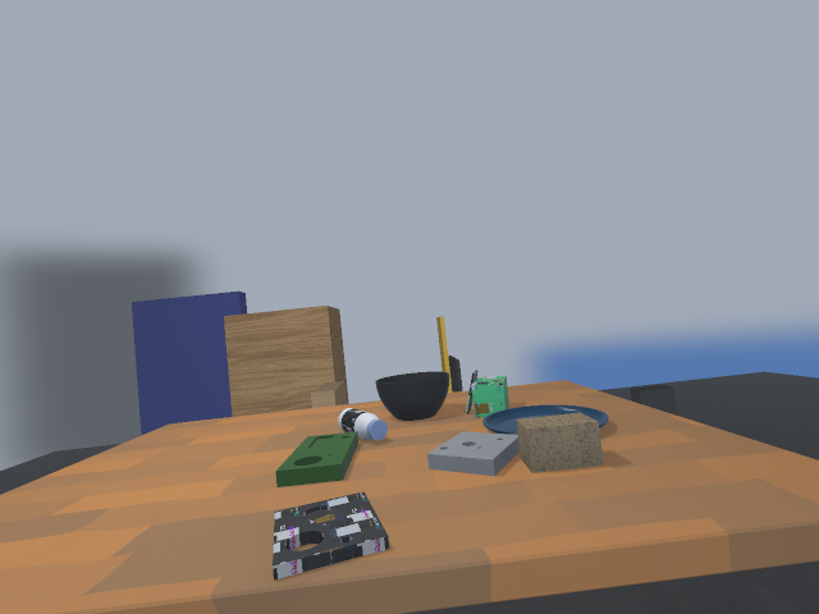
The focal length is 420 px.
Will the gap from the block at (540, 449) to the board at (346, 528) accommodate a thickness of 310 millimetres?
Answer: no
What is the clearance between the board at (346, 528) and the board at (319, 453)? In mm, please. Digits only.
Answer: 77
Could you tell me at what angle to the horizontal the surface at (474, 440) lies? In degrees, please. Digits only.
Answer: 3
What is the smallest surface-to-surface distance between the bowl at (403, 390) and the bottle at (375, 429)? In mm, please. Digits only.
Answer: 56
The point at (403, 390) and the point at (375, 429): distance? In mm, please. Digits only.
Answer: 124
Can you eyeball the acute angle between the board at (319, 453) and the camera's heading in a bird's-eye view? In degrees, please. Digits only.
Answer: 0
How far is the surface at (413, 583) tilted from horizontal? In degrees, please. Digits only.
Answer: 90
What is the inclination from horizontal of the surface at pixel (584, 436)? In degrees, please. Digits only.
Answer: 90
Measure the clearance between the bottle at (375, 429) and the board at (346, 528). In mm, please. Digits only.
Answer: 202
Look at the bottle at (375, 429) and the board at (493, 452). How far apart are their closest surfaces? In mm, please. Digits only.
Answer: 123
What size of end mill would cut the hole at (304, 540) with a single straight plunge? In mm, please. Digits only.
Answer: 31
